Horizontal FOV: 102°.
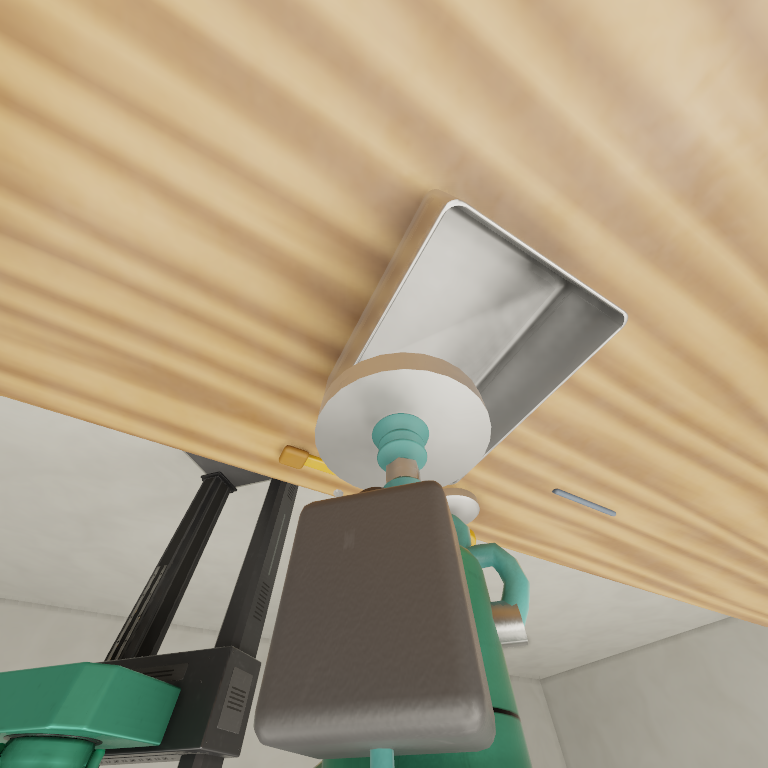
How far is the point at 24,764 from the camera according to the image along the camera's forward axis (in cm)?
53.8

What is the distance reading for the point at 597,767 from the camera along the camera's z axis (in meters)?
3.577

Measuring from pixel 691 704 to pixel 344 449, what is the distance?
5.387 meters

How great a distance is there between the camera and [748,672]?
291.4 centimetres

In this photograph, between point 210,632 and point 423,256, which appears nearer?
point 423,256

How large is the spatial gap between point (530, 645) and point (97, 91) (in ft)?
16.485

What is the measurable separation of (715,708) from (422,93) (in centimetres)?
537.5

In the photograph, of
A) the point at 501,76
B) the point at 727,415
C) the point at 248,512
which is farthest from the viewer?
the point at 248,512

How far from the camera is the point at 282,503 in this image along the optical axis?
3.856 ft

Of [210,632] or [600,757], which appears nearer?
[210,632]

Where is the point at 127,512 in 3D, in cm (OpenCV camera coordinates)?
(-162.5, 81.4, 197.3)

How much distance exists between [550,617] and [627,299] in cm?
394.2

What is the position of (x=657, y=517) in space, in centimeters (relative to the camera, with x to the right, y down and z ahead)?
(46.7, 22.8, 53.2)

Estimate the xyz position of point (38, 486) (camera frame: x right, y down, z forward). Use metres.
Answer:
(-2.011, 0.597, 1.813)

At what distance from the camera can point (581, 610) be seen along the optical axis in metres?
2.999

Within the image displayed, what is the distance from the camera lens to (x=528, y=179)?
24.8 cm

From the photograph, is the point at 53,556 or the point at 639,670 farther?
the point at 639,670

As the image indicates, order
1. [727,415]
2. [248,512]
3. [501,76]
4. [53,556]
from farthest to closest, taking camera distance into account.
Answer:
1. [53,556]
2. [248,512]
3. [727,415]
4. [501,76]

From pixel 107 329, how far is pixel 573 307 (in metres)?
0.452

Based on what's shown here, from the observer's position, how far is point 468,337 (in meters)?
0.326

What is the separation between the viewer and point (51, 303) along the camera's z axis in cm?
30.2

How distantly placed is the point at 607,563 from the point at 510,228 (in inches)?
27.53

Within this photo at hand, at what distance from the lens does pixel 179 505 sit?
193.7cm
